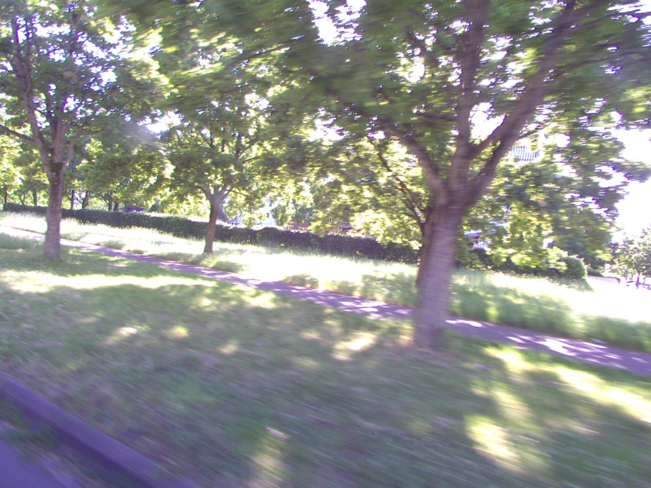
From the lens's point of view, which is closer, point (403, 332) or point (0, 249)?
point (403, 332)

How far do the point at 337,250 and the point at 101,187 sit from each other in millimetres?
22401

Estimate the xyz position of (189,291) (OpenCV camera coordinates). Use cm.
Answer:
(-283, 95, 825)

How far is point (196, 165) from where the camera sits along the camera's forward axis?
16562mm

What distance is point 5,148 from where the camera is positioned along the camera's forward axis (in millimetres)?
15972

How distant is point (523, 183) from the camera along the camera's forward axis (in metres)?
11.2

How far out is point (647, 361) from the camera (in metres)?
6.88

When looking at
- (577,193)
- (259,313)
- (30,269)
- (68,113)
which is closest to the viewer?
(259,313)

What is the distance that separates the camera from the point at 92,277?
8703 mm

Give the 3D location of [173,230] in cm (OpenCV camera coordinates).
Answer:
(-1621, -140, 4229)

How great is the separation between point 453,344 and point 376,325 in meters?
1.54

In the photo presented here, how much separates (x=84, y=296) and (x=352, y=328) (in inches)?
179

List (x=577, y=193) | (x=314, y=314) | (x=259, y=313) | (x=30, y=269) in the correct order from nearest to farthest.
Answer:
(x=259, y=313), (x=314, y=314), (x=30, y=269), (x=577, y=193)

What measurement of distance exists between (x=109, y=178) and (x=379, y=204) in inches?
467

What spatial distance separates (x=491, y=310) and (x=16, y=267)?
11.2 metres

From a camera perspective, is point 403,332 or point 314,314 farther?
point 314,314

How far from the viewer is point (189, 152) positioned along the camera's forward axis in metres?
15.0

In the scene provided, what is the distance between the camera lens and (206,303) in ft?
24.3

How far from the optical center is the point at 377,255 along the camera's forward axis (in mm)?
35124

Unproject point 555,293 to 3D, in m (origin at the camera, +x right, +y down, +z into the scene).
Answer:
(10.73, 2.24, 18.97)

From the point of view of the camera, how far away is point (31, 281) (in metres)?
7.32

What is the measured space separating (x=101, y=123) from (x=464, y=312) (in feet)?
35.0

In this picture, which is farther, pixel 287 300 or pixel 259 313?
pixel 287 300
